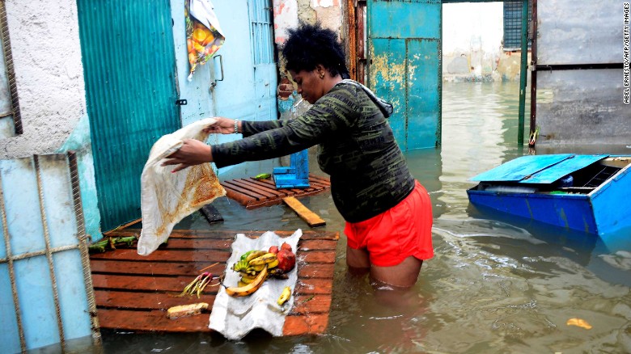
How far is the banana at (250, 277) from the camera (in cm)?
338.9
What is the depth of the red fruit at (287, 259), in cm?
357.8
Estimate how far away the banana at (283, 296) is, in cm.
321.2
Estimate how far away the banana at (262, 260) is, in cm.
343.0
